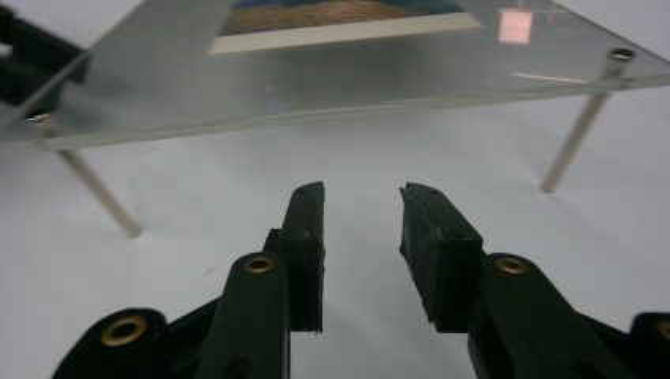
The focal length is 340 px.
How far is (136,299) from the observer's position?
153 mm

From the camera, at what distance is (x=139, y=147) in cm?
21.1

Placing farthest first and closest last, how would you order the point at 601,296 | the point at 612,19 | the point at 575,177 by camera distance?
the point at 612,19 → the point at 575,177 → the point at 601,296

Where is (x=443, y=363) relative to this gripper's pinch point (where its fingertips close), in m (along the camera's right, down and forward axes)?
(0.033, 0.061, 0.019)

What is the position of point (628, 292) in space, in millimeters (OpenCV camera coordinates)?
(125, 44, 145)

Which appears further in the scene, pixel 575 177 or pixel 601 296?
pixel 575 177

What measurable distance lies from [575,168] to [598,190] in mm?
16

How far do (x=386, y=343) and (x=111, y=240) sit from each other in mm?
142

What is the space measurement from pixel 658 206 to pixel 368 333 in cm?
15.8

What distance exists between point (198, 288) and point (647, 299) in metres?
0.193

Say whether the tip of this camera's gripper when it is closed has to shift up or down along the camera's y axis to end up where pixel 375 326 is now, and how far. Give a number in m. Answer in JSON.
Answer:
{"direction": "down", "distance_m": 0.050}

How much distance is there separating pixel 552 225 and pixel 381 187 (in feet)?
0.278

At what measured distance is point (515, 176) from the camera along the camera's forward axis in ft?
0.604

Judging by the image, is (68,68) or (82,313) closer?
(82,313)

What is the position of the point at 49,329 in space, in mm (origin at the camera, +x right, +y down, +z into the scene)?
(-123, 60, 147)

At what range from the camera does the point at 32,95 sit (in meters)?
0.173

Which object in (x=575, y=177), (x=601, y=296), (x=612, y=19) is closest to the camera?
(x=601, y=296)

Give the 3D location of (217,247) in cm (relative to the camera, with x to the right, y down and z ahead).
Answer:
(-5.7, 2.8, 16.7)

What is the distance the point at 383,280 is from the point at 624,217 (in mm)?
124

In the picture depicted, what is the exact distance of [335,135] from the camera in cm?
20.9

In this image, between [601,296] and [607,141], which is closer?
[601,296]

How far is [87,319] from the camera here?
149 mm

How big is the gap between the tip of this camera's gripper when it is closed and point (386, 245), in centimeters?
5.7

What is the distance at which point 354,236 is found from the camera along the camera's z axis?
167 mm

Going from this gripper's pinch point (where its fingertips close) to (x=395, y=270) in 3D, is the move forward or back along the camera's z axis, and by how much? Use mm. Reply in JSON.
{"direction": "forward", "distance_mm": 43}

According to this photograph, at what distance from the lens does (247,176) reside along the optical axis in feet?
0.632

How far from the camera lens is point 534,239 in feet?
0.530
